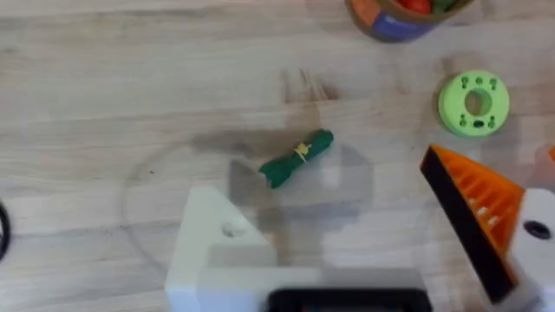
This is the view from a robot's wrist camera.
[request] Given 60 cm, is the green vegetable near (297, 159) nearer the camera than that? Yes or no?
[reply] Yes.
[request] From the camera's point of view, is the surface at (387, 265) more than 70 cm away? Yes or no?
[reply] No.
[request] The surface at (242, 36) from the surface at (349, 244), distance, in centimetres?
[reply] 31.8 cm.
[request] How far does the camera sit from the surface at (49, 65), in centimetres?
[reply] 41.7 cm.
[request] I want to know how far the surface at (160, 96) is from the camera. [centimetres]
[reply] 42.1 cm.
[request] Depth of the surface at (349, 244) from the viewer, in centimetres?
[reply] 41.5 cm.
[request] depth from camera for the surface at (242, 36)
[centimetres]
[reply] 43.9 cm.
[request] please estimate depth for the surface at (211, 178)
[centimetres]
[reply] 41.2 cm.
